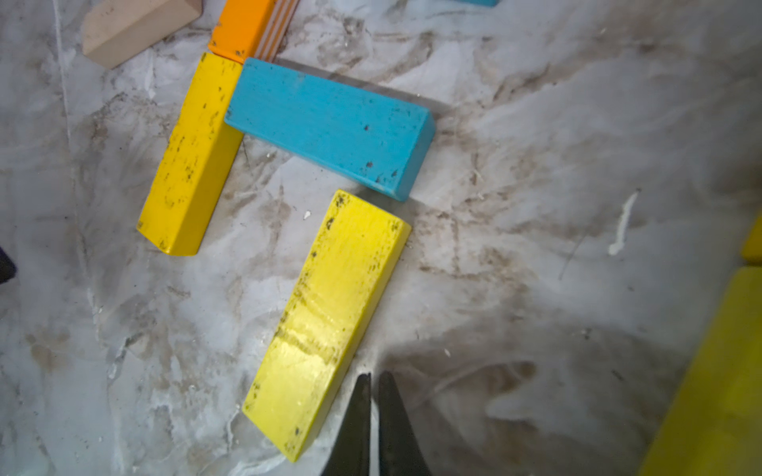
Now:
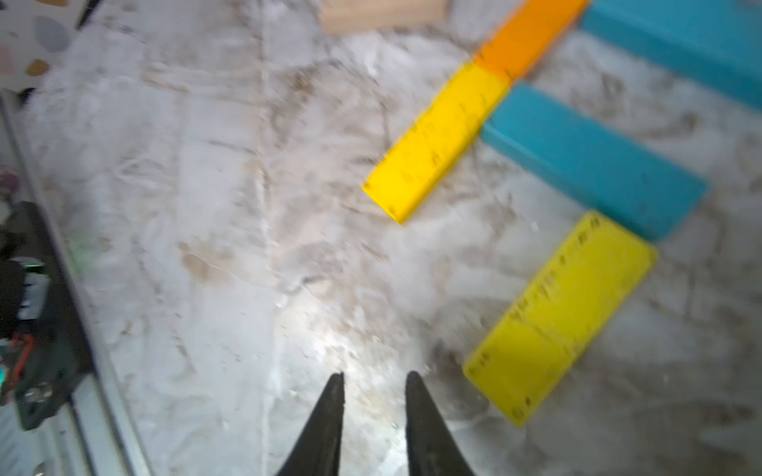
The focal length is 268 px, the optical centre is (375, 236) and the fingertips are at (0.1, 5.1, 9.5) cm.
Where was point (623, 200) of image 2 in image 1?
[351, 163]
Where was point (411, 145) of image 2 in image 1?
[168, 166]
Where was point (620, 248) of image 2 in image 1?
[362, 222]
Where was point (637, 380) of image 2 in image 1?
[421, 362]
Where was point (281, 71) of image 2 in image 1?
[80, 122]
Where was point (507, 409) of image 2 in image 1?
[281, 445]
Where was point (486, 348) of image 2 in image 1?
[257, 378]
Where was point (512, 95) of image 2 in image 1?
[243, 77]
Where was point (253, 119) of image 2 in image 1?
[66, 182]
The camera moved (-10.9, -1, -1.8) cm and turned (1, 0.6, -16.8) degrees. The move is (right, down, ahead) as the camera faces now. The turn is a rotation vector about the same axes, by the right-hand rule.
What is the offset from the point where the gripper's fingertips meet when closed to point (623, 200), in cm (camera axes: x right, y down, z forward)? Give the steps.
Same point in image 1: (351, 163)
Lens distortion: small
Without the rotation = (351, 163) rotated by (-1, -0.6, 16.8) degrees = (370, 164)
Parallax in x = 370 - 623 = -253 px
Pixels from centre = 370 - 375 = -5 px
Depth = (focal length * move right - pixels from centre * move ahead) / parallax = (268 * (-10.9) - (-5) * (-1.8)) / (-253) = (-2921.2 - 9) / (-253) = -2930.2 / (-253) = 11.6 cm
Right of the camera = (x - centre x) * depth / focal length = (623 - 375) * 11.6 / 268 = 10.7 cm
Down from the camera = (y - centre y) * depth / focal length = (200 - 236) * 11.6 / 268 = -1.6 cm
Offset = (right, down, depth) - fingertips = (10.7, -1.6, 11.6) - (0.1, 5.1, 9.5) = (10.6, -6.7, 2.1) cm
Between the fingers? no
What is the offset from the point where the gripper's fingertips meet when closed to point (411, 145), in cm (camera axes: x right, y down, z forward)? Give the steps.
Same point in image 1: (168, 166)
Lens distortion: small
Without the rotation = (168, 166) rotated by (-1, -0.6, 16.8) degrees = (193, 113)
Parallax in x = 193 - 411 = -218 px
Pixels from centre = 193 - 375 = -182 px
Depth = (focal length * move right - pixels from centre * move ahead) / parallax = (268 * (-10.9) - (-182) * (-1.8)) / (-218) = (-2921.2 - 327.6) / (-218) = -3248.8 / (-218) = 14.9 cm
Right of the camera ≈ 2.0 cm
Down from the camera ≈ -4.7 cm
Offset = (right, down, depth) - fingertips = (2.0, -4.7, 14.9) - (0.1, 5.1, 9.5) = (1.9, -9.8, 5.4) cm
Between the fingers? no
